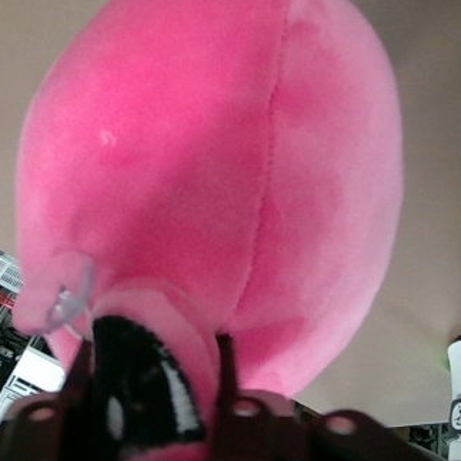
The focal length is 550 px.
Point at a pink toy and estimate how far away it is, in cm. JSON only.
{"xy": [210, 157], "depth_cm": 15.2}
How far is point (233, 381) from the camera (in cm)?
13.2
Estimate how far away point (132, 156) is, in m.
0.154
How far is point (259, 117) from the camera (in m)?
0.153
